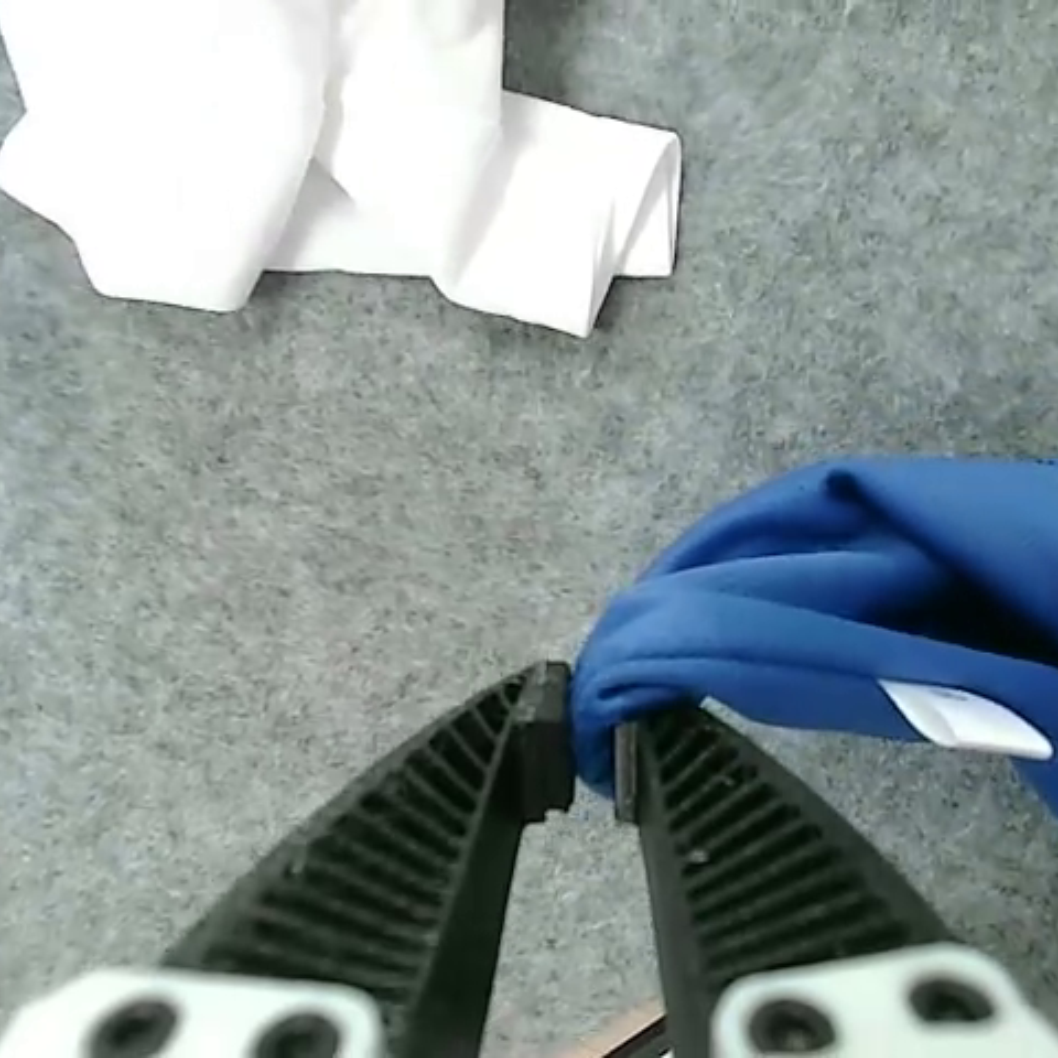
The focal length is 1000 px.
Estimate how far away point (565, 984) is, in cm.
23.1
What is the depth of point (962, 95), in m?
0.203
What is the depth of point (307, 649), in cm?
23.2
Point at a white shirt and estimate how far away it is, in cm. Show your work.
Location: (311, 155)
Opposite edges: (9, 132), (680, 178)
Size in the image = √((680 − 9)² + (178 − 132)²) = 673 px
Real size ≈ 14.4 cm
Distance = focal length × real size / size in the image = 1000 × 14.4 / 673 = 21.4 cm
